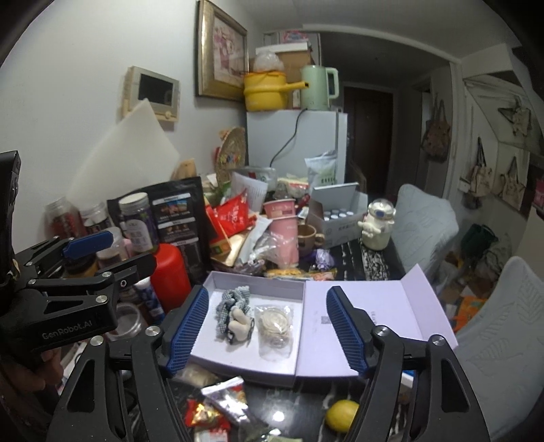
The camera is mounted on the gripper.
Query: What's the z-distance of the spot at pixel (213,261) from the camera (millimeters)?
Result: 512 mm
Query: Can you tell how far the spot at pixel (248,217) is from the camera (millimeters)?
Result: 555 mm
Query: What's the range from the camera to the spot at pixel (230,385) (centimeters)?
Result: 25.6 cm
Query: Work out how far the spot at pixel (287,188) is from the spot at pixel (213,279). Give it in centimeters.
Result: 46.2 cm
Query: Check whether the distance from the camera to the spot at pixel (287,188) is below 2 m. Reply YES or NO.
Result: YES
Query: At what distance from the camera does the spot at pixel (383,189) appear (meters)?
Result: 3.517 m
